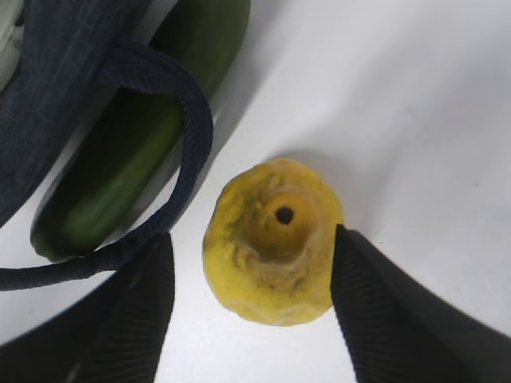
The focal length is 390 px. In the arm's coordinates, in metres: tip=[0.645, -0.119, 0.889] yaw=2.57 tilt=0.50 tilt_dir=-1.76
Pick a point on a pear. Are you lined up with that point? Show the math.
Pear: at (272, 240)
Going straight down, the gripper lands at: (268, 244)
Gap right in the picture ≈ 0.002 m
Gap up in the picture ≈ 0.001 m
Picture right, in the arm's axes = (cos(yaw), sin(yaw)) = (cos(2.57), sin(2.57)) = (-0.841, 0.541)
Picture up, in the arm's axes = (-sin(yaw), cos(yaw)) = (-0.541, -0.841)
Move = gap right * picture right + gap up * picture up = 0.002 * (-0.841, 0.541) + 0.001 * (-0.541, -0.841) = (-0.002, 0.000) m
Target = tip + move = (0.645, -0.119) + (-0.002, 0.000) = (0.643, -0.119) m
Distance to move = sqrt((-0.002)^2 + 0.000^2) = 0.002 m
Lined up (within 0.02 m)? 0.002 < 0.02, so yes
